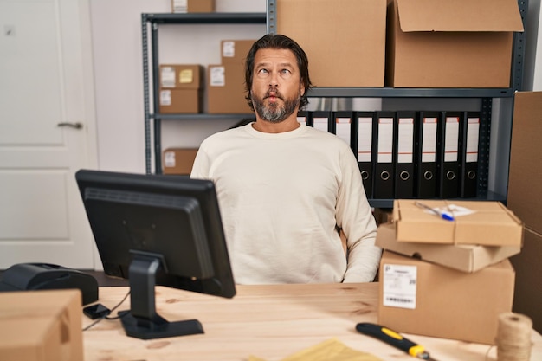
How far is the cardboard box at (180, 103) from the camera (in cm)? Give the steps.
Edges: (158, 101), (201, 101)
Real size ≈ 27.7 cm
Size in pixels = 201 - 158 = 43 px
Focal length ≈ 500 px
Depth = focal length × real size / size in pixels = 500 × 27.7 / 43 = 322.1 cm
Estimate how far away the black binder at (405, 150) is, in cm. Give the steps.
Edges: (407, 111), (403, 198)
Real size ≈ 36.8 cm
Size in pixels = √((407 - 403)² + (198 - 111)²) = 87 px
Depth = focal length × real size / size in pixels = 500 × 36.8 / 87 = 211.5 cm
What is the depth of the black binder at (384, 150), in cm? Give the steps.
Edges: (385, 112), (382, 199)
Real size ≈ 36.9 cm
Size in pixels = √((385 - 382)² + (199 - 112)²) = 87 px
Depth = focal length × real size / size in pixels = 500 × 36.9 / 87 = 212.1 cm
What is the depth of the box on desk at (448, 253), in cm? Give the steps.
Edges: (378, 228), (518, 253)
Real size ≈ 29.3 cm
Size in pixels = √((518 - 378)² + (253 - 228)²) = 142 px
Depth = focal length × real size / size in pixels = 500 × 29.3 / 142 = 103.2 cm
